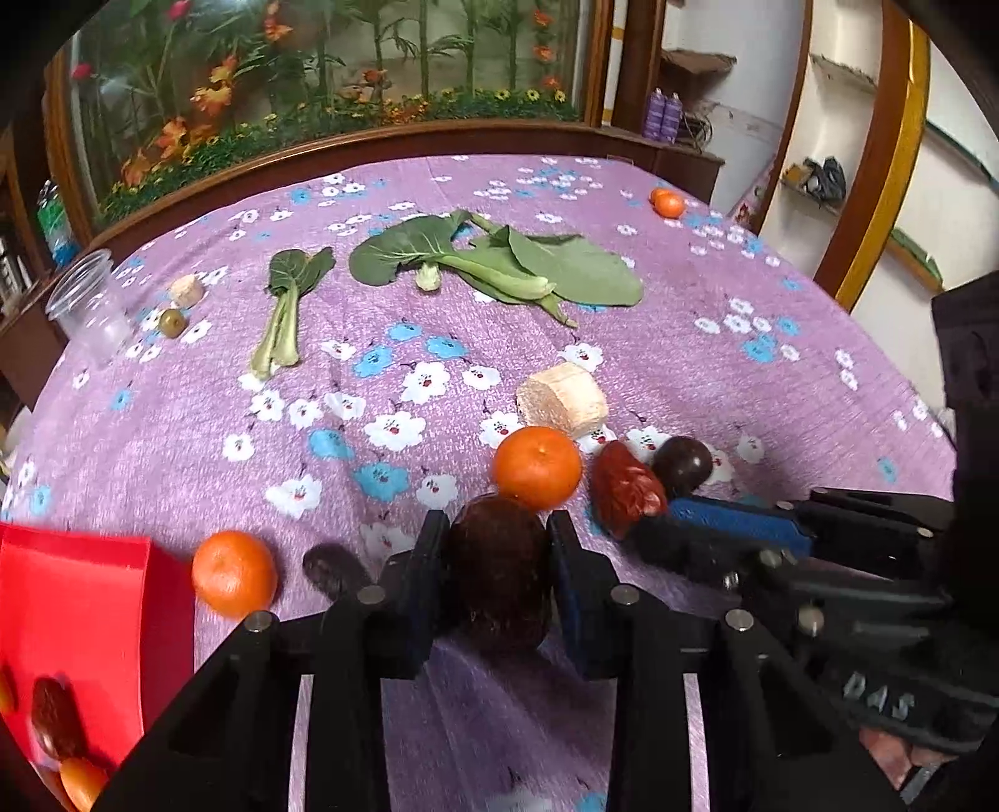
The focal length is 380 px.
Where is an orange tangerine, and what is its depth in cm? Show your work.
Location: (537, 466)
Endpoints: (499, 445), (579, 484)
Size in the image = √((579 - 499)² + (484 - 445)²) = 89 px
Real size ≈ 3.3 cm
Distance = focal length × real size / size in the image = 380 × 3.3 / 89 = 14.1 cm
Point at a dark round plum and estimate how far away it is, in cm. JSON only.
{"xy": [682, 466], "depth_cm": 14.1}
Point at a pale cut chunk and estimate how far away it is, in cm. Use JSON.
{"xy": [562, 397], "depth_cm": 15.2}
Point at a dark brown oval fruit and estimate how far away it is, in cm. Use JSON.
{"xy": [500, 581], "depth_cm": 10.0}
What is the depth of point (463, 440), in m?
0.169
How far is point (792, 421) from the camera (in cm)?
19.0
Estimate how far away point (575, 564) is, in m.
0.091
